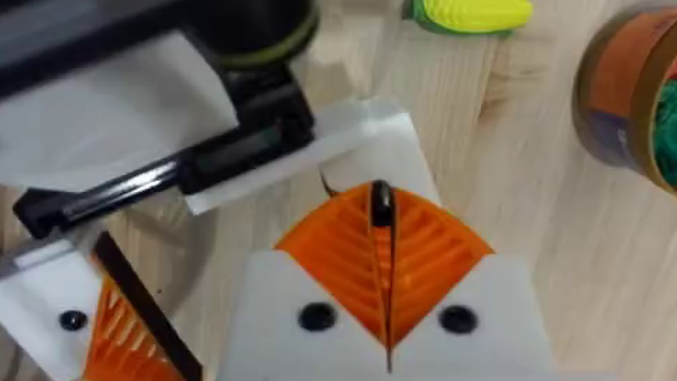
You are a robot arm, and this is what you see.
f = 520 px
The camera's distance to the vegetable at (471, 7) comes out to 334 millimetres.
From the look of it, point (416, 229) is 174 millimetres from the camera.
Of point (134, 374) and the bucket at (610, 88), the more remote from the camera is the bucket at (610, 88).
The camera sees point (285, 81) at a depth of 185 millimetres.
The offset in depth of point (103, 263) relative to point (78, 194) is 37 millimetres.
Going straight from the vegetable at (471, 7) to the bucket at (610, 88) covers 116 millimetres.
In camera coordinates, point (30, 299) has a depth of 203 millimetres.
